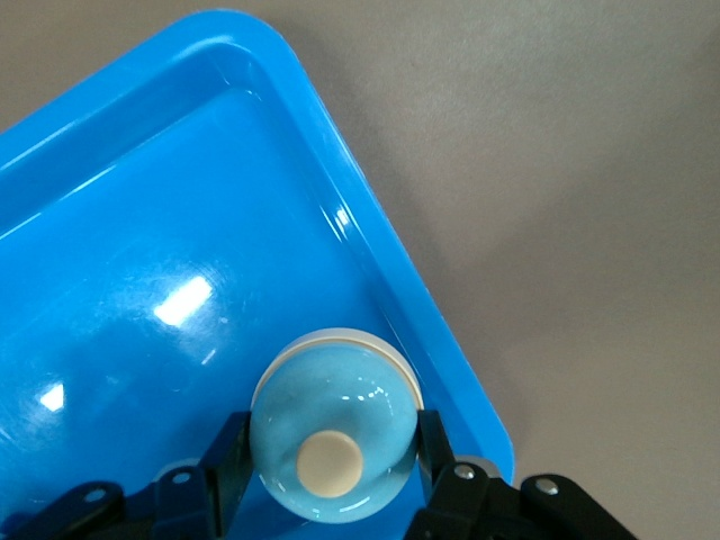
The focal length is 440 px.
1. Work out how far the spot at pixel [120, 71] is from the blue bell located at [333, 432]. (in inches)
6.7
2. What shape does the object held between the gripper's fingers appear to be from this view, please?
It appears round from this view.
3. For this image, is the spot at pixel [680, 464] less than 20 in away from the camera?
Yes.
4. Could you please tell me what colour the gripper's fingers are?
The gripper's fingers are black.
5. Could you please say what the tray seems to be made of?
Shiny, smooth plastic
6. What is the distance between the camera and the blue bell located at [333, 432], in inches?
4.9
